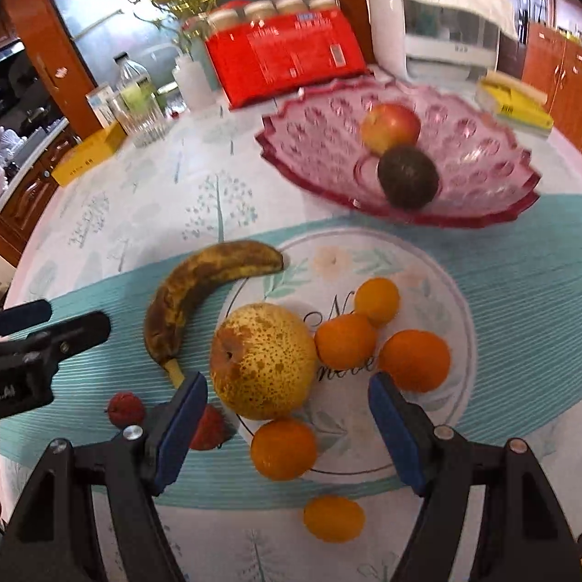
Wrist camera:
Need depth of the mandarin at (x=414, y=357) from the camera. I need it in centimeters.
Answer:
14.6 centimeters
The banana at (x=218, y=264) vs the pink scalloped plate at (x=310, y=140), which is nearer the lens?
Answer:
the banana
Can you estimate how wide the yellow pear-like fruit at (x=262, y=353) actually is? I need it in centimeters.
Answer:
6.4 centimeters
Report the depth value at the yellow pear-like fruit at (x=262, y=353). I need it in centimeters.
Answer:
14.4 centimeters
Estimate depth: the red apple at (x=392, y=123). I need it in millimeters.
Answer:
229 millimeters
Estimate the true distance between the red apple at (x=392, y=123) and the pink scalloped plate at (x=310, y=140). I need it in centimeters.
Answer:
9.0 centimeters
